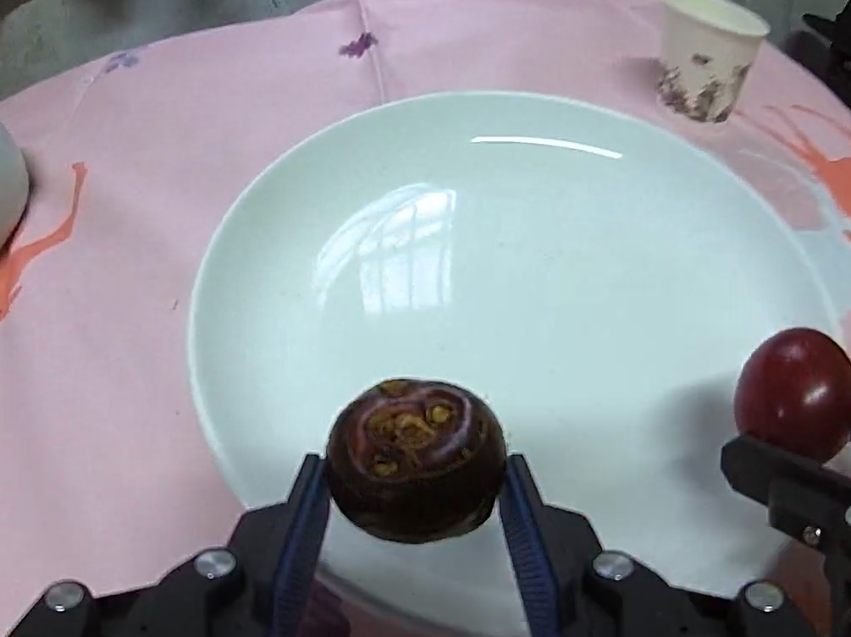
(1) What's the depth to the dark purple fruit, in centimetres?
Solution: 10.6 centimeters or so.
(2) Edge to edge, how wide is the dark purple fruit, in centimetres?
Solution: That'd be about 4.0 centimeters.
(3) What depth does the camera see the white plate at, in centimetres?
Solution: That's 22.2 centimeters.
